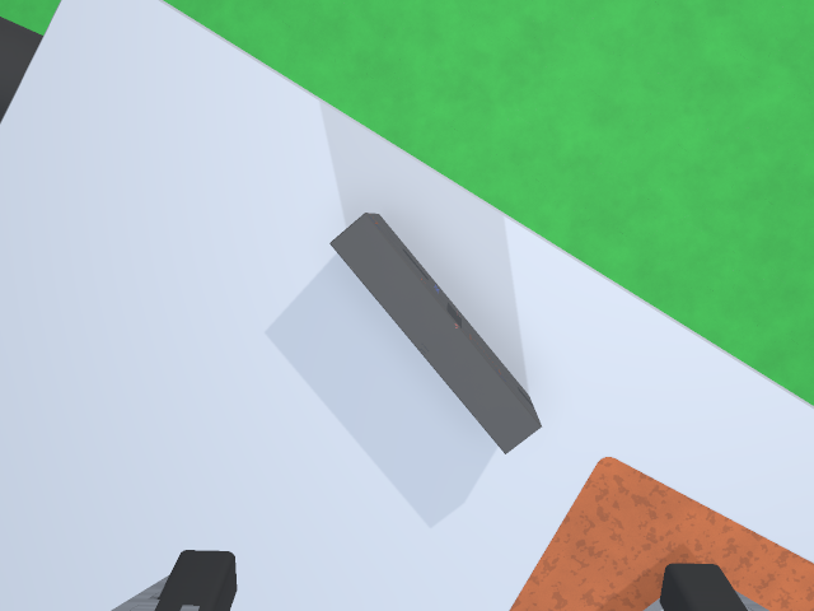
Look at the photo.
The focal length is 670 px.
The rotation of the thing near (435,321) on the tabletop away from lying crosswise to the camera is 50 deg.
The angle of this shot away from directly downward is 8 deg.
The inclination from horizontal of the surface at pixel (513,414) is 0 deg.
